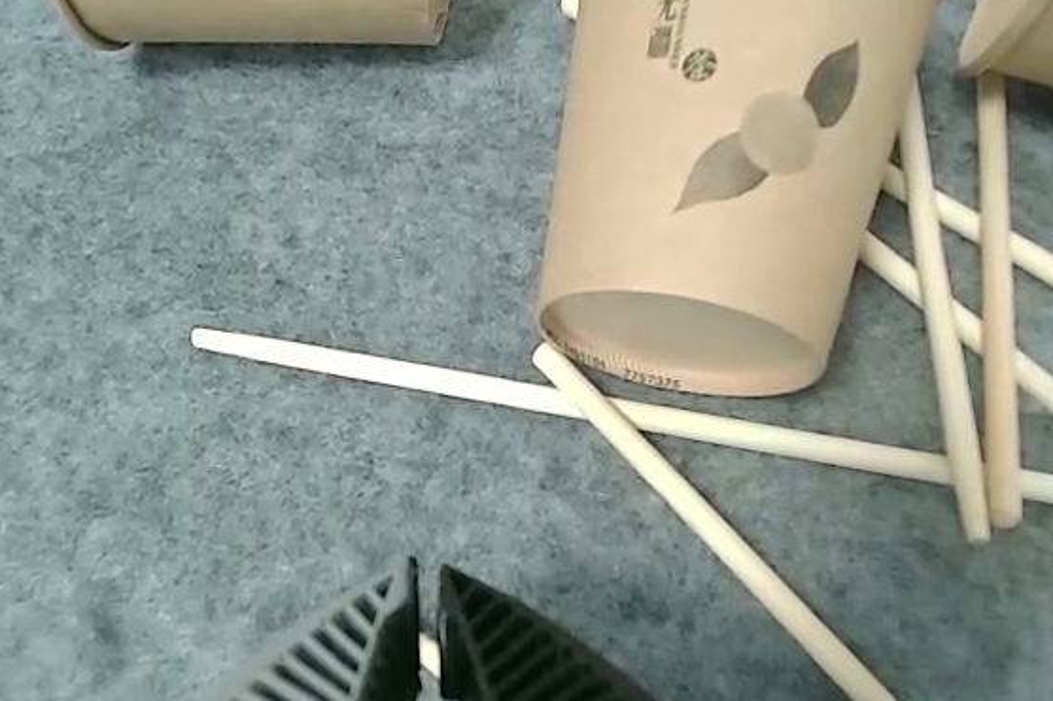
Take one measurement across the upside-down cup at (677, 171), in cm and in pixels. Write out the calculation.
Actual size ≈ 5.2 cm
Opposite edges: (560, 155), (874, 200)
Apparent size = √((874 − 560)² + (200 − 155)²) = 317 px
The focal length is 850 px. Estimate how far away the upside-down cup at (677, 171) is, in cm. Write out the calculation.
Depth = focal length × actual size / apparent size = 850 × 5.2 / 317 = 13.9 cm
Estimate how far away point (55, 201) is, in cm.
20.2
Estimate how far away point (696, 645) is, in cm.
15.6
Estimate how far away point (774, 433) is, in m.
0.165
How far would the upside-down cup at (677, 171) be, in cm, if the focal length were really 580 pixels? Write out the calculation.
Depth = focal length × actual size / apparent size = 580 × 5.2 / 317 = 9.5 cm
